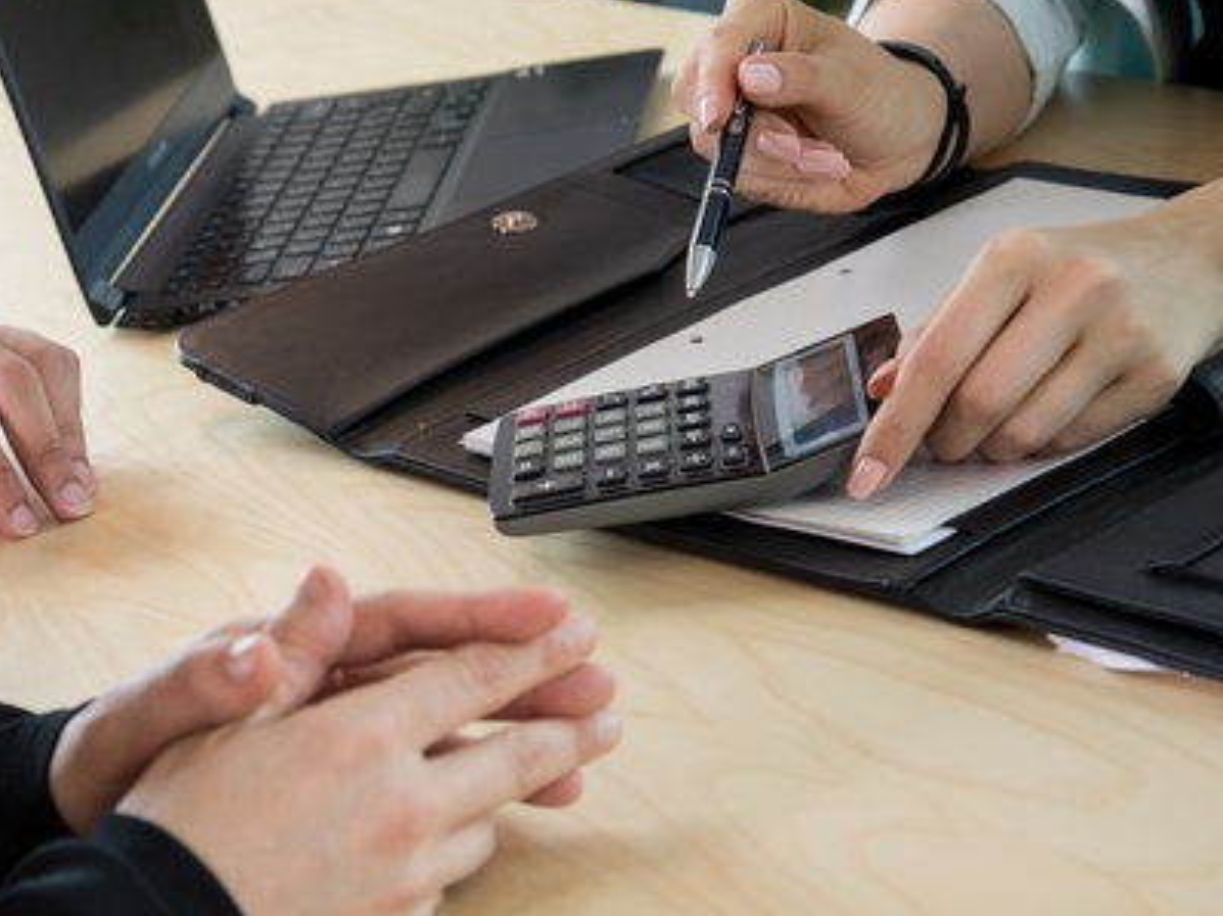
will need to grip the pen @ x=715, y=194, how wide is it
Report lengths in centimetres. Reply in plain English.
About 1.1 centimetres, judging by the image.
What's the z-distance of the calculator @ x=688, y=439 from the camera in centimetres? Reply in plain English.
Roughly 104.6 centimetres from the viewpoint.
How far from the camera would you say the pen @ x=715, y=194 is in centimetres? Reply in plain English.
Approximately 118.0 centimetres.
